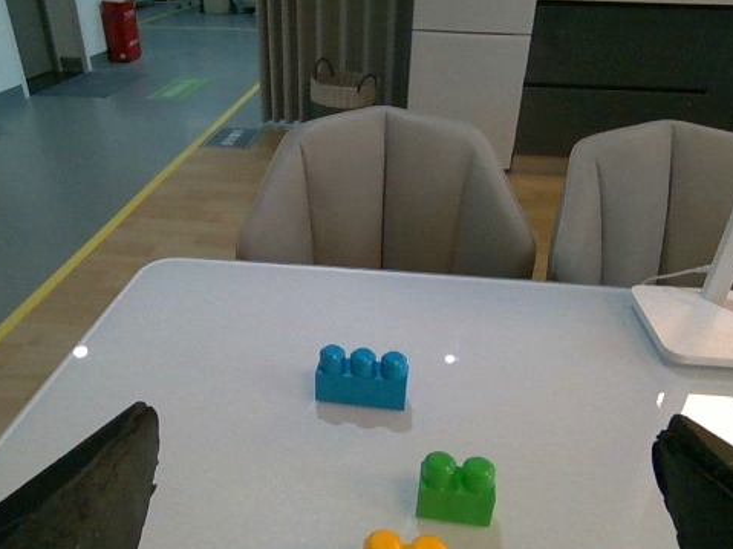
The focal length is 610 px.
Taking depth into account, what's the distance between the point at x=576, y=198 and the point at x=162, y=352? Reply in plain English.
The straight-line distance between the point at x=576, y=198 and the point at x=162, y=352 is 66.2cm.
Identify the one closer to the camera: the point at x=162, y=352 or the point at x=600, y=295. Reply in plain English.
In the comparison between the point at x=162, y=352 and the point at x=600, y=295, the closer to the camera is the point at x=162, y=352.
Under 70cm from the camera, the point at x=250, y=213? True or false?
False.
